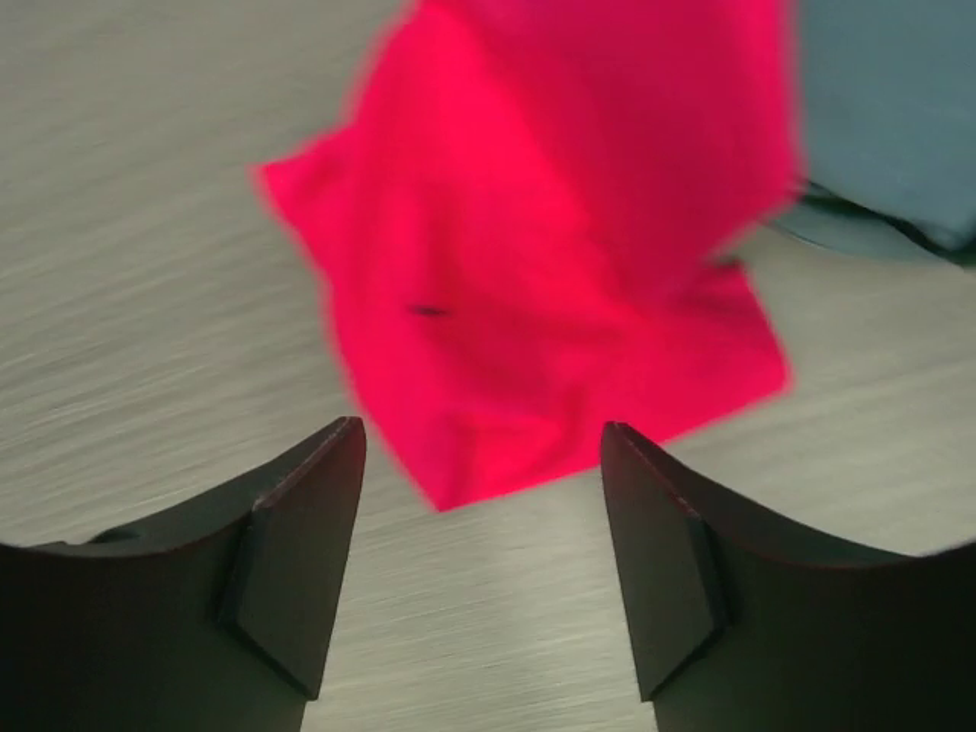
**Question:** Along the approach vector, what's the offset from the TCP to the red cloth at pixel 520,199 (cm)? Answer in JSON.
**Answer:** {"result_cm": 17.1}

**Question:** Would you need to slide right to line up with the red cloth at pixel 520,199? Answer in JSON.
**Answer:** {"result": true}

